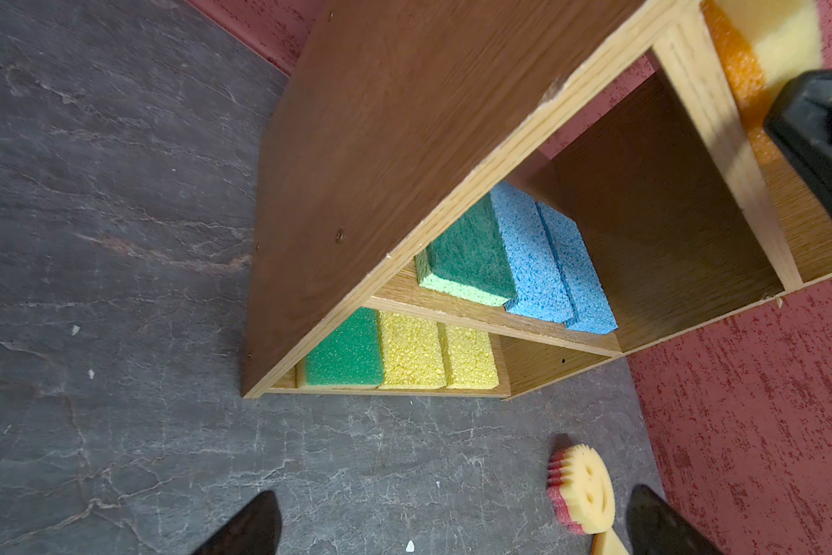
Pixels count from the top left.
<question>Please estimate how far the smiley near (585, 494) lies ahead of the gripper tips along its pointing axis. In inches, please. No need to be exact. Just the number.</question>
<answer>10</answer>
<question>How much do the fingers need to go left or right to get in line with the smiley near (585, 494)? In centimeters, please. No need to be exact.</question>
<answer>right 17</answer>
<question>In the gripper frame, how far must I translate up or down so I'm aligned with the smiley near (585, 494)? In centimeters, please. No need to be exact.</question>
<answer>down 33</answer>
